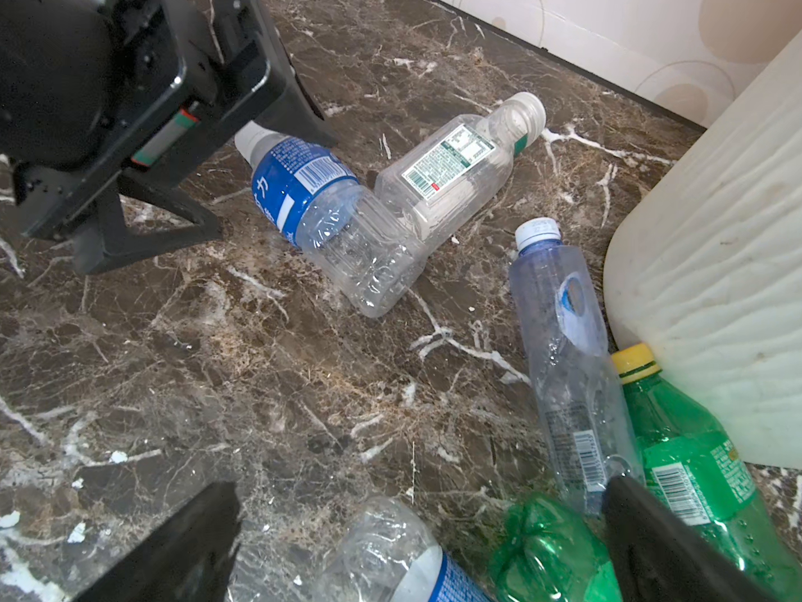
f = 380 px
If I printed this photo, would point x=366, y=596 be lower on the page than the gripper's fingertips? Yes.
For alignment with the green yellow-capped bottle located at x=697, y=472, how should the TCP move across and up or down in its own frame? You'd move 160 millimeters to the right and 100 millimeters down.
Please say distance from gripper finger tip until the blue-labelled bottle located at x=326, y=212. Something like 183 millimeters.
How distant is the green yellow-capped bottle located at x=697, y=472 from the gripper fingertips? Roughly 206 millimeters.
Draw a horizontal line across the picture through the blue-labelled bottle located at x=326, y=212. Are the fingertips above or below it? The fingertips appear below the blue-labelled bottle located at x=326, y=212 in the picture.
